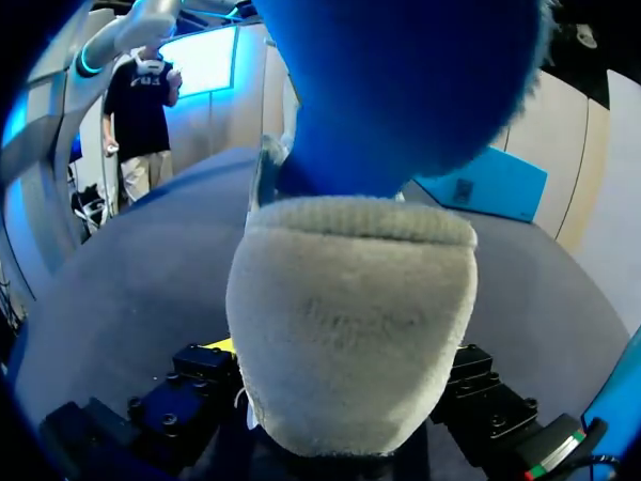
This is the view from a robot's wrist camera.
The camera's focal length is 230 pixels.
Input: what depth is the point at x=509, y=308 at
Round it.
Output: 16 centimeters
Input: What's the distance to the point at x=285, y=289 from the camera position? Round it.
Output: 5 centimeters
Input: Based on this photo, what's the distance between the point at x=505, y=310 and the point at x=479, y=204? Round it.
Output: 29 centimeters
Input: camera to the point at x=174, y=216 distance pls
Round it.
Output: 30 centimeters
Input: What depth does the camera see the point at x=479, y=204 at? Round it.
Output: 37 centimeters
